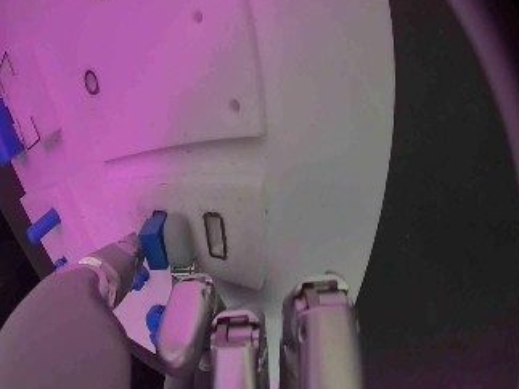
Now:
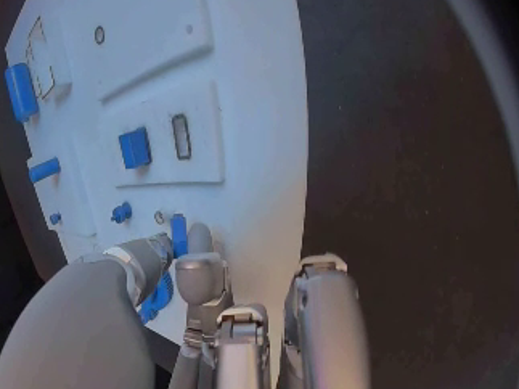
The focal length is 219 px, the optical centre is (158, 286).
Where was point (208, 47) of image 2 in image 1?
[259, 135]
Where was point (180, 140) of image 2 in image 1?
[214, 238]
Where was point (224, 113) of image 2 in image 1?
[271, 218]
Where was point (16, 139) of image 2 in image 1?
[5, 175]
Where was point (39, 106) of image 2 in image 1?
[26, 152]
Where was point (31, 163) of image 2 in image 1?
[27, 206]
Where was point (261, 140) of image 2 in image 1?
[312, 257]
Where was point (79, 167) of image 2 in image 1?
[83, 221]
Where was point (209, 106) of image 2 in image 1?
[255, 212]
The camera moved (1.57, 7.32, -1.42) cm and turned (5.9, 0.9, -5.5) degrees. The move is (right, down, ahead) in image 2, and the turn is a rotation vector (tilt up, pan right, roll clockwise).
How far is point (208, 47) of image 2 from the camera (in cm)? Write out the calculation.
Match in image 1: (259, 135)
Lens distortion: too large to triangulate
Depth by eye ≈ 9.5 cm
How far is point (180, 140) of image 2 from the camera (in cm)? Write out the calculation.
Match in image 1: (214, 238)
Lens distortion: too large to triangulate
Depth by eye ≈ 13.5 cm
